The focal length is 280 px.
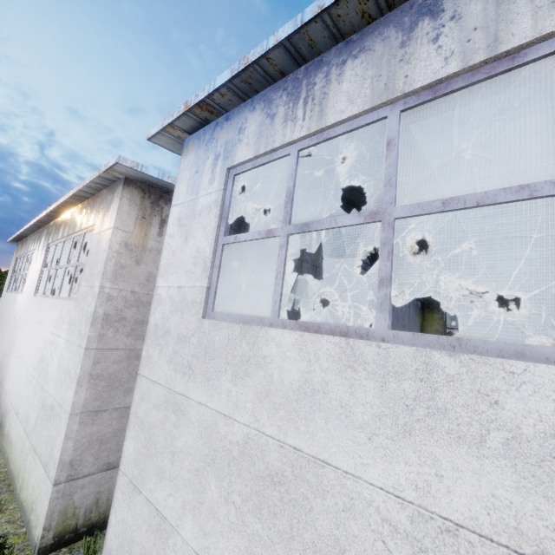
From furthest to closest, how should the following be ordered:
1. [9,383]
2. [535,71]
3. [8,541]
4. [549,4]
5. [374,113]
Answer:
[9,383]
[8,541]
[535,71]
[374,113]
[549,4]

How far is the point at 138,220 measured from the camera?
6.86m

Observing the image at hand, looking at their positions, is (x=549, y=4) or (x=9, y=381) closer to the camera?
(x=549, y=4)

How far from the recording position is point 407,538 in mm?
1721

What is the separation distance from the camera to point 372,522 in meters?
1.86

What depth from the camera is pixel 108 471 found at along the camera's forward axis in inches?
247

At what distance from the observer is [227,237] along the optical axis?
3643 millimetres

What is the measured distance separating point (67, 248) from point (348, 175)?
18554 mm

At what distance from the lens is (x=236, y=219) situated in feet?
18.4

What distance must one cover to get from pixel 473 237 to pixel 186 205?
32.0 feet

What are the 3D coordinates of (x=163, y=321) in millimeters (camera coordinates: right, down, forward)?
(-1692, 650, 4117)

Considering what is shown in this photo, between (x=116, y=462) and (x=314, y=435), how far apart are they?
256 inches

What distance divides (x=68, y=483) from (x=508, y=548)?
7507 mm

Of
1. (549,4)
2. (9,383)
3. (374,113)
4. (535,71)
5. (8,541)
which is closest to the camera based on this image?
(549,4)

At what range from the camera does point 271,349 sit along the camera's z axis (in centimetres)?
271

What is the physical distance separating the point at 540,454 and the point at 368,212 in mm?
1862

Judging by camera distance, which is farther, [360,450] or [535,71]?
[535,71]

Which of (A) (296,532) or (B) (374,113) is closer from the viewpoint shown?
(A) (296,532)

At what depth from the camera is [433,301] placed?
53.8 ft

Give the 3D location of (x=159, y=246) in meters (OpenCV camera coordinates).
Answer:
(-3.09, -0.80, 7.25)

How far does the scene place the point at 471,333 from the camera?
29.9m

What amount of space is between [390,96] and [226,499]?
403 centimetres

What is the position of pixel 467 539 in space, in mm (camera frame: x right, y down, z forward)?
(1060, 1461, 1546)
